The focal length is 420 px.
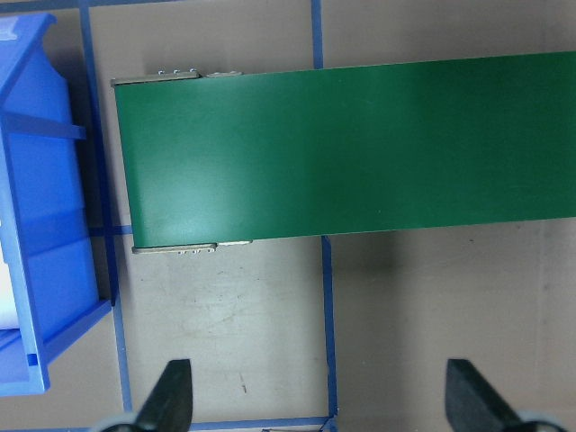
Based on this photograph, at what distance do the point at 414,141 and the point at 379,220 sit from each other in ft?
0.259

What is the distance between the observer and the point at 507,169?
1.259 feet

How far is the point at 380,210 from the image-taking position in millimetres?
388

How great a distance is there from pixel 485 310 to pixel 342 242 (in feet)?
0.595

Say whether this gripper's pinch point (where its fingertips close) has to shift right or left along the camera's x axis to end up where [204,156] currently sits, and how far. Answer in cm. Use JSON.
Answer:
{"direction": "left", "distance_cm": 9.1}

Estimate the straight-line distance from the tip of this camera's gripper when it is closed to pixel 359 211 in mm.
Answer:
243

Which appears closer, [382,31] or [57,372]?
[382,31]

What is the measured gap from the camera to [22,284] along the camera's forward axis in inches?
12.95

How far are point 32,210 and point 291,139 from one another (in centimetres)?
23.2

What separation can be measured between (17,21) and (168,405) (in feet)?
1.362

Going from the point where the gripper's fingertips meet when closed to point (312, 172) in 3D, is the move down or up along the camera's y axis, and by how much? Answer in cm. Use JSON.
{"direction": "up", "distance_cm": 9.9}

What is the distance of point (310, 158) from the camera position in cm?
38.4

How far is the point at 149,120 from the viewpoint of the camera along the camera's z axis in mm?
379

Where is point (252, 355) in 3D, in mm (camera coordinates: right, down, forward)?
(-44, 159, 480)

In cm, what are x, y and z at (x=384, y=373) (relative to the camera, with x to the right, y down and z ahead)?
(10.9, 18.0, 48.3)

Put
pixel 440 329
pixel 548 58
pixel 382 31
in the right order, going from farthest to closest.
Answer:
pixel 440 329 → pixel 382 31 → pixel 548 58

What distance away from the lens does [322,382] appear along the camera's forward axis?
1.589 ft

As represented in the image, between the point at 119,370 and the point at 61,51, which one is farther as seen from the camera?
the point at 119,370

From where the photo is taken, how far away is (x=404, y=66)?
14.68 inches

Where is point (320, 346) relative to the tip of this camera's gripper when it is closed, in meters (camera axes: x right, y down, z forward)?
(0.023, 0.091, 0.318)

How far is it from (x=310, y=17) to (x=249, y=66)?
8.0 cm

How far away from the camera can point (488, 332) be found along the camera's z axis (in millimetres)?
476

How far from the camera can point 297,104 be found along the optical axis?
0.377m

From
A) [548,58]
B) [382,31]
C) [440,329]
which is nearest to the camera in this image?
[548,58]

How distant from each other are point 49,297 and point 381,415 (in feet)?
1.242

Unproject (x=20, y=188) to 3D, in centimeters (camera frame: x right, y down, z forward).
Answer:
(-22.1, -2.4, 34.1)

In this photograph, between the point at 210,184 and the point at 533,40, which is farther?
the point at 533,40
